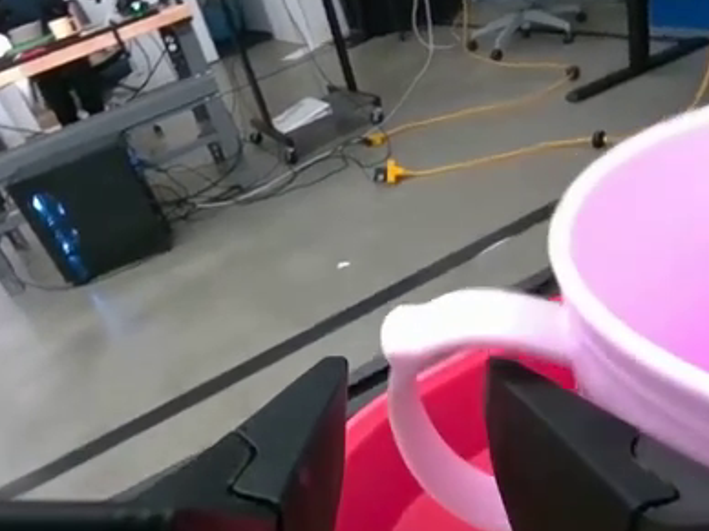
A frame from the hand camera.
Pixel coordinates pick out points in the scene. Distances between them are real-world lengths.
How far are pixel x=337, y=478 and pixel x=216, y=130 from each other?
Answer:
290 cm
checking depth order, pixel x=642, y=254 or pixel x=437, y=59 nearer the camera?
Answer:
pixel x=642, y=254
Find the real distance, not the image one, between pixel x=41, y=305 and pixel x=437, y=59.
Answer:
257 cm
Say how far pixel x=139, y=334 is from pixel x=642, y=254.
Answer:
205 cm
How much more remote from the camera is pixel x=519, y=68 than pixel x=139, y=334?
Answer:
105 cm
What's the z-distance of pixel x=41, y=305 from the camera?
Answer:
243 cm
